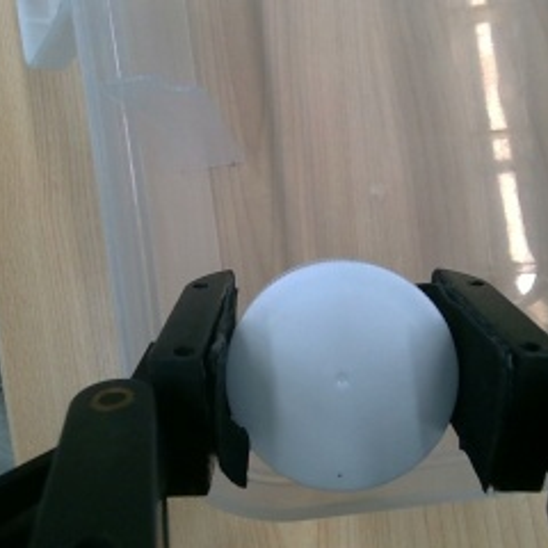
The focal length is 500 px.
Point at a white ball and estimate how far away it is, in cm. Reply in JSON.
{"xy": [341, 355], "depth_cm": 8.4}
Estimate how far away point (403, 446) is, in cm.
8.5
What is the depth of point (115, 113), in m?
0.21
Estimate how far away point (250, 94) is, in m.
0.20
